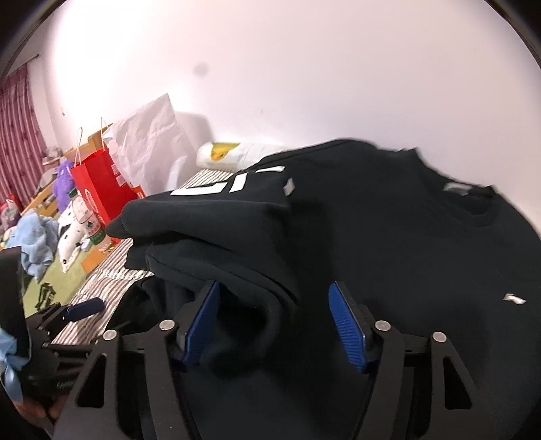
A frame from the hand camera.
Given the surface at (277, 214) and the black sweatshirt at (423, 244), return the one farther from the camera.

black sweatshirt at (423, 244)

How far does the surface at (277, 273) lie from the point of view of this shot (cm)? Just the number.

13.0

What's the camera depth reading for the surface at (283, 65) (cm)? Just the number.

24.3

Of the surface at (325, 210) and the surface at (439, 298), which one is farther from the camera?

surface at (325, 210)

Distance from the surface at (277, 214) to the black sweatshirt at (423, 244) (cm)? Just the number.

15.6

Range to the surface at (390, 280) (cm)? Just the number.

16.3

